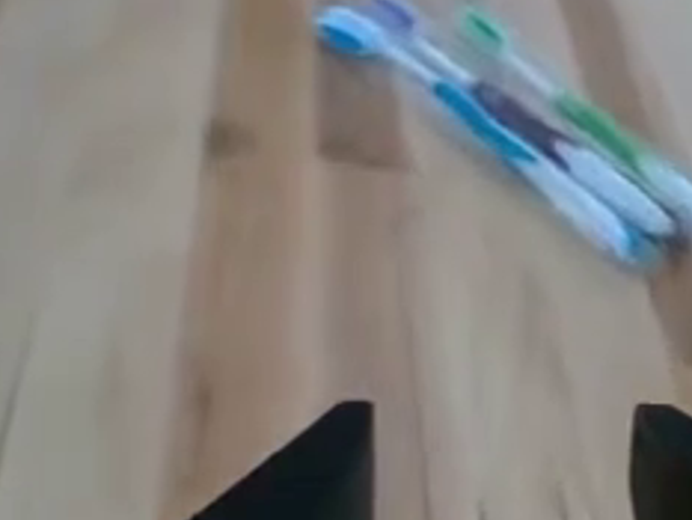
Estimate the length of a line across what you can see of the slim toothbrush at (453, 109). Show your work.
Real size ≈ 18.4 cm
Edges: (319, 10), (653, 257)
Apparent size = √((653 - 319)² + (257 - 10)²) = 415 px
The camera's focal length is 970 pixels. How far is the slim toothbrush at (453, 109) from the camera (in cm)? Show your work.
Depth = focal length · real size / apparent size = 970 · 18.4 / 415 = 43.0 cm
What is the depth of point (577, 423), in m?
0.324
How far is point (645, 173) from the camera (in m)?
0.417
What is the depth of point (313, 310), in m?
0.327
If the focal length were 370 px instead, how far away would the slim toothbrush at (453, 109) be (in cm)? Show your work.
Depth = focal length · real size / apparent size = 370 · 18.4 / 415 = 16.4 cm
